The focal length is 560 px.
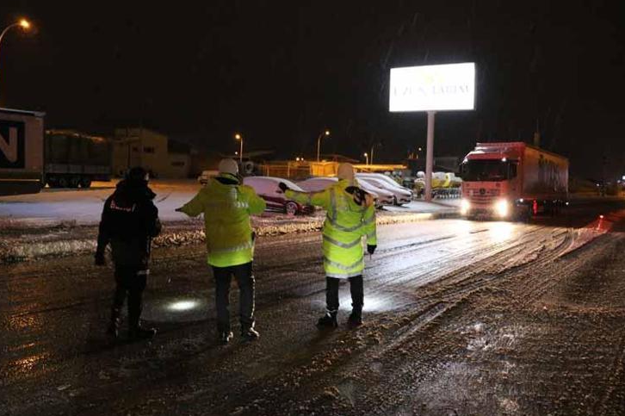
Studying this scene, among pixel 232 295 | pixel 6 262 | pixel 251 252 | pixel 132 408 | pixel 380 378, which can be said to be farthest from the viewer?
pixel 6 262

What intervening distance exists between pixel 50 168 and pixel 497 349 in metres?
35.8

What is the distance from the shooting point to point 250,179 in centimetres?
2199

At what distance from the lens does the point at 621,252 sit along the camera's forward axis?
46.0 feet

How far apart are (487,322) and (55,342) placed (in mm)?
4844

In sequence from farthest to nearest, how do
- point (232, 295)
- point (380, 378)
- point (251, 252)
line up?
point (232, 295), point (251, 252), point (380, 378)

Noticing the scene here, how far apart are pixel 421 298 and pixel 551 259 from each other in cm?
564

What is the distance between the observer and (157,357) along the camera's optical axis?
17.2 ft

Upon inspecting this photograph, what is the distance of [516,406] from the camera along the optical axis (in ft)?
14.2

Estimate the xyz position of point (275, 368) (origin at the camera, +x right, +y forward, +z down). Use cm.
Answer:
(-33, 503, 144)

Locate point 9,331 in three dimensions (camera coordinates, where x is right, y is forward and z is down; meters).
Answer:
(-3.24, 6.01, 1.32)

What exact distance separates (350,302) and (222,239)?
276cm

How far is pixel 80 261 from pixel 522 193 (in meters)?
20.3

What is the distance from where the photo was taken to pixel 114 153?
66017mm

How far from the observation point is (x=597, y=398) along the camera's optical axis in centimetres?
453

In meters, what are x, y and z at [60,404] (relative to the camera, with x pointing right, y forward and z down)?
(-1.87, 4.16, 1.45)

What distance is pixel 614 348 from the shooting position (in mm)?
5870

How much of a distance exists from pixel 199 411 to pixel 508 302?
17.1 feet

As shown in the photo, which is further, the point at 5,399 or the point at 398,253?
the point at 398,253

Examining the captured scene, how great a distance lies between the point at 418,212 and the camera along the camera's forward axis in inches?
1062

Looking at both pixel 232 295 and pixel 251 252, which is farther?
pixel 232 295

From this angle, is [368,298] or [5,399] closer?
[5,399]

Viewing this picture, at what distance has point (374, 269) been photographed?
1053cm
